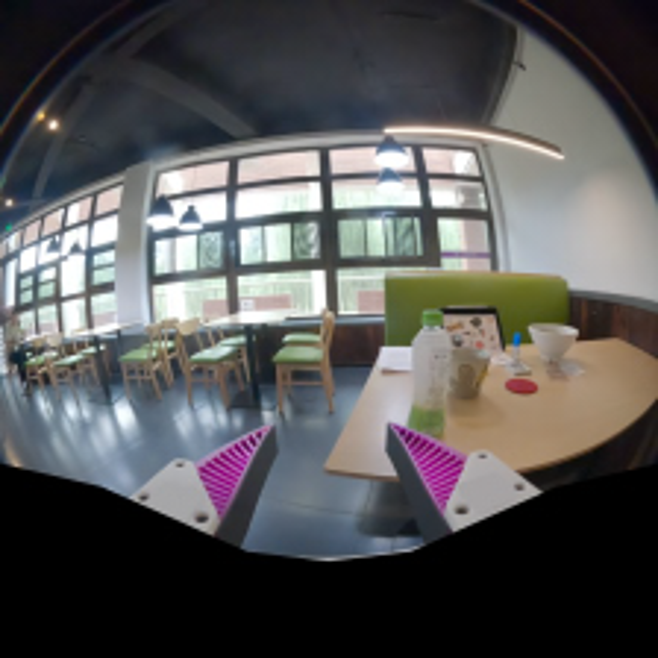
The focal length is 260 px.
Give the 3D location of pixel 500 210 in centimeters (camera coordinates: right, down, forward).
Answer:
(227.4, -156.5, 256.1)

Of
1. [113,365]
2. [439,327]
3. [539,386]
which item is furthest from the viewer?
[113,365]

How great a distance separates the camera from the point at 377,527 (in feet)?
2.823

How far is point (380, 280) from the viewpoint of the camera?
3.286m

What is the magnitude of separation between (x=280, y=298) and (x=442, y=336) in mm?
3242

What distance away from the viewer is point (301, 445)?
163.0 centimetres

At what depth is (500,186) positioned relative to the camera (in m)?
2.368

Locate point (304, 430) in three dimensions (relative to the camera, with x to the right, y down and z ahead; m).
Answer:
(-0.192, 0.776, 1.841)

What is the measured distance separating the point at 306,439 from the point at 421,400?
5.076 feet

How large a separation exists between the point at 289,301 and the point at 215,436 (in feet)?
7.015

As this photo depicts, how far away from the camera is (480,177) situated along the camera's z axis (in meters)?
2.707

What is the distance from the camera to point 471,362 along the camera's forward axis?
0.444 m

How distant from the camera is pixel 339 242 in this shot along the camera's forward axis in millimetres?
3248

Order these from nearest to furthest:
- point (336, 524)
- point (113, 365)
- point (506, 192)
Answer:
point (336, 524) → point (506, 192) → point (113, 365)

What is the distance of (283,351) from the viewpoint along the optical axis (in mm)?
2285

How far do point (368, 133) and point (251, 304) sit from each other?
292.2 cm

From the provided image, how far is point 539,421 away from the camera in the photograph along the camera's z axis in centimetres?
30.8

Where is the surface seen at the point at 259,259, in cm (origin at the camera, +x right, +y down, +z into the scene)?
(-93.8, -92.0, 331.1)

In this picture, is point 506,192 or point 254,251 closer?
point 506,192

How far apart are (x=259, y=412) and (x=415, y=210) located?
3.015m

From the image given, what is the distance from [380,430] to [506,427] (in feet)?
0.728

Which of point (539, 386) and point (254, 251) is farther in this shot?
point (254, 251)

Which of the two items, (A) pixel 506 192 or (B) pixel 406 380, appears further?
(A) pixel 506 192
